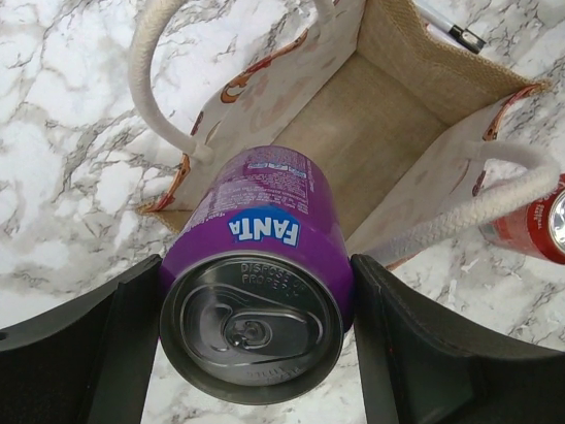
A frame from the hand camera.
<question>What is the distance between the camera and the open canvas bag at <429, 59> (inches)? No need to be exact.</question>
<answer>10 inches</answer>
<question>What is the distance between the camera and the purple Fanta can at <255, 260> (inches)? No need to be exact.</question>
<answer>4 inches</answer>
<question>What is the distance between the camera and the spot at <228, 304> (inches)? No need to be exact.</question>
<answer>5 inches</answer>
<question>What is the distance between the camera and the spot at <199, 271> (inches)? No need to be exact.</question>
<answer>4 inches</answer>
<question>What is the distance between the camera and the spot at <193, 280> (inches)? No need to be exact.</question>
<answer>4 inches</answer>
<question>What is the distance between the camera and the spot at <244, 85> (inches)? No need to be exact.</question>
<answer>10 inches</answer>
